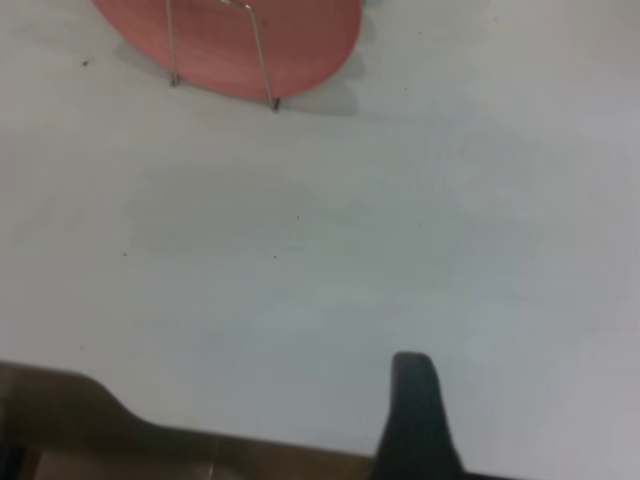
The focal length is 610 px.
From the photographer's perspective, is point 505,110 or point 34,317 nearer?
point 34,317

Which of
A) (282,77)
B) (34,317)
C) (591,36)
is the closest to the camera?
(34,317)

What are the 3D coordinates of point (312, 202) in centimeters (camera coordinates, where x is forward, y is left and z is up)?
(45.9, 0.2, 3.2)

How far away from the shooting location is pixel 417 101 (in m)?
0.497

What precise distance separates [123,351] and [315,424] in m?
0.137

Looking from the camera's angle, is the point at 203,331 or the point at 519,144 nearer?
the point at 203,331

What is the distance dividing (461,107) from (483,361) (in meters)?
0.207

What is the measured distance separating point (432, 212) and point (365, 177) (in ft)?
0.189

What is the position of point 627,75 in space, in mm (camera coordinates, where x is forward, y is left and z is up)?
(516, -263, 143)

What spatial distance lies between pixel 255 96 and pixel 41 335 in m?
0.236

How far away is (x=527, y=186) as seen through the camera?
47.2 cm

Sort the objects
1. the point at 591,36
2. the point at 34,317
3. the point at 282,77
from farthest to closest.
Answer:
the point at 591,36
the point at 282,77
the point at 34,317

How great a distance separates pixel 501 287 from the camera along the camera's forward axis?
1.442 feet

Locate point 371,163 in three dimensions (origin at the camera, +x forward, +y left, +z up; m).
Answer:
(0.474, -0.044, 0.064)

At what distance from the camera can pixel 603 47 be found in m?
0.526

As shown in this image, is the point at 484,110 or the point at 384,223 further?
the point at 484,110

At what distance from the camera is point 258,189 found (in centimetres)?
46.1

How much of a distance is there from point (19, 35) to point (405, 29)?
0.321 metres

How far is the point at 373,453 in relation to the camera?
1.290 ft

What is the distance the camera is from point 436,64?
0.512 meters

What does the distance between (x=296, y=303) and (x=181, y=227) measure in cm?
10.2

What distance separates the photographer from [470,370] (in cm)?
41.6

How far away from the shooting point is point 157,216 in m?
0.449
